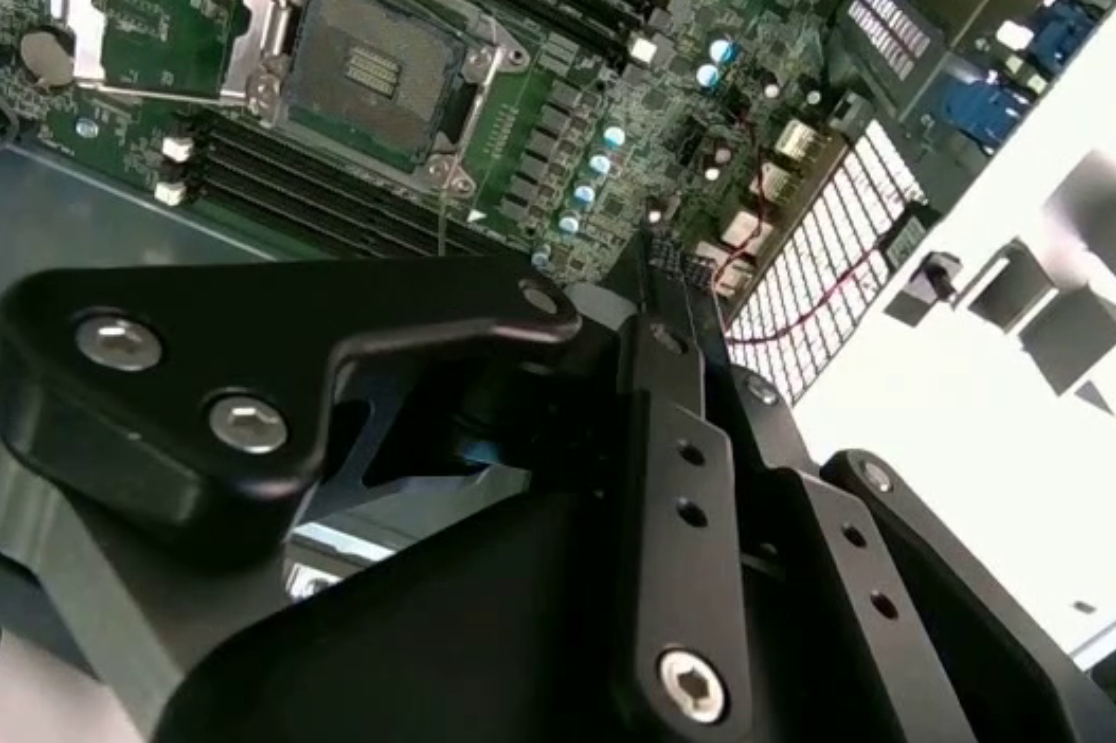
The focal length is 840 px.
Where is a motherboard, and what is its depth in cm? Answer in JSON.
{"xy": [342, 94], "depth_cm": 32.1}
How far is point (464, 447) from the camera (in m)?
0.113
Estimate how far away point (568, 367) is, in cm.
11.8
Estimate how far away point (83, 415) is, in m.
0.068
